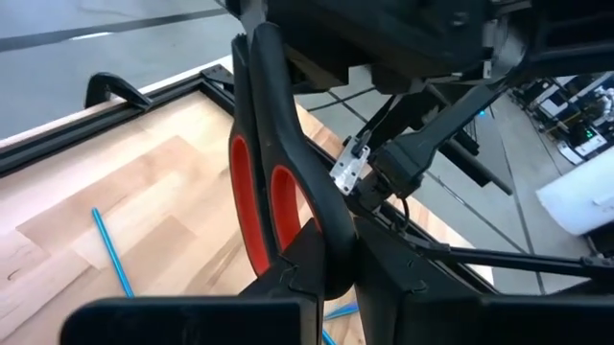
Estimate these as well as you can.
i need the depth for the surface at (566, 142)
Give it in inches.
roughly 183.8in
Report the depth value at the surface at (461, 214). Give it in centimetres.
roughly 265.1cm
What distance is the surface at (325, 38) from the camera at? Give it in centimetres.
roughly 12.8cm
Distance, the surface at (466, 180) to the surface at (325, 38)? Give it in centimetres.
roughly 335.0cm
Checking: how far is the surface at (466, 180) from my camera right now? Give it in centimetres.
roughly 309.0cm
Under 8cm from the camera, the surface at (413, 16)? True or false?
false
